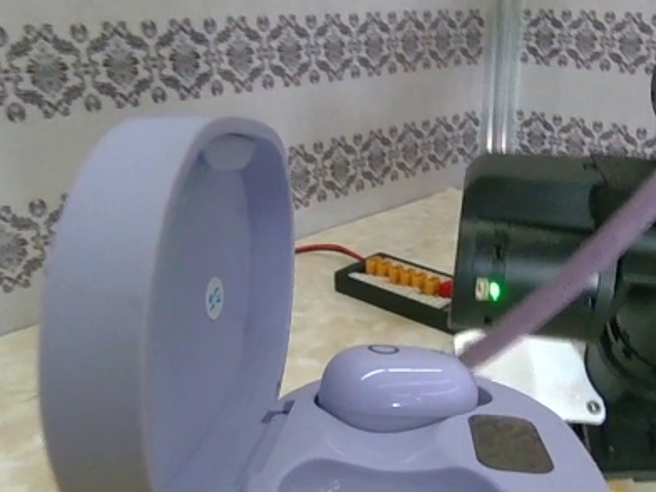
An arrow drawn on the photo from the seated earbud near column 379, row 387 to the lid near column 136, row 357 points which way horizontally, right or left?
Answer:
Left
If the picture were reflected across its vertical centre line, is the lid near column 136, row 357 then to the left or right of the seated earbud near column 379, row 387?
Answer:
Right
